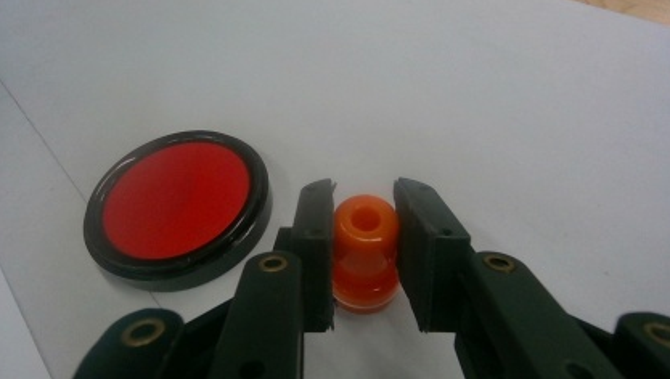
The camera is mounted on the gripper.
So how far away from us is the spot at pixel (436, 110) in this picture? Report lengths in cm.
17.2 centimeters.

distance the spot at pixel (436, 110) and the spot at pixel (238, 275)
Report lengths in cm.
12.0 centimeters.

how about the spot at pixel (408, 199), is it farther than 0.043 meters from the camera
Yes.

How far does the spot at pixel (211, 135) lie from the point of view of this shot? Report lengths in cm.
14.9 centimeters.

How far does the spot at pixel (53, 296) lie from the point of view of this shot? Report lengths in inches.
4.8 inches.

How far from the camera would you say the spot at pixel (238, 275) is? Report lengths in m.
0.123 meters.

